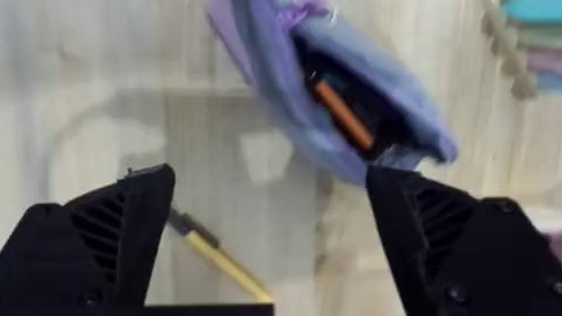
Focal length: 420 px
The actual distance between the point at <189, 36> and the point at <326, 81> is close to 118 millimeters.
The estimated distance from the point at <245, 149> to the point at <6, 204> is 201 millimeters.
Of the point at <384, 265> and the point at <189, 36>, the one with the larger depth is the point at <384, 265>.
